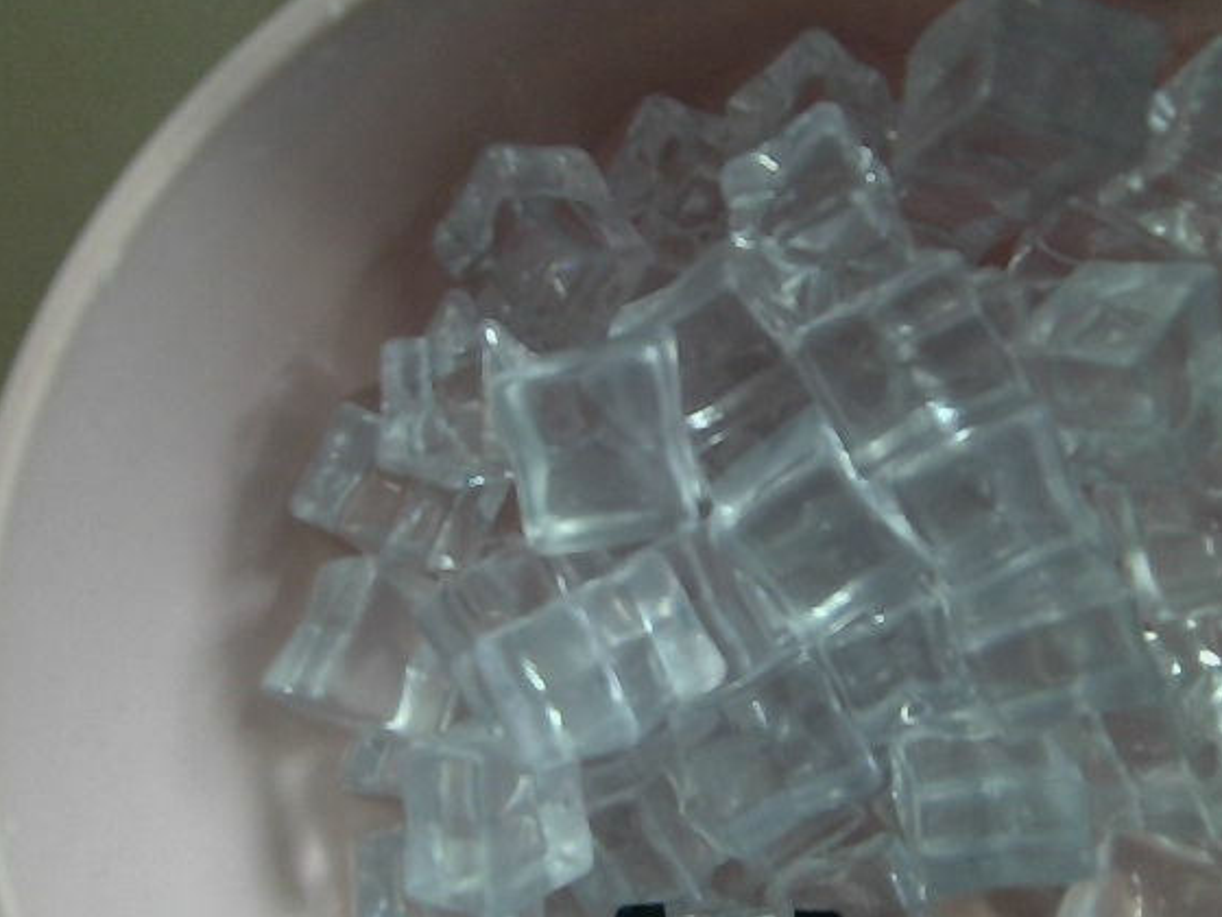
Operator: Quick check: the ice @ (590,429) wider than 5.3 centimetres?
Robot: no
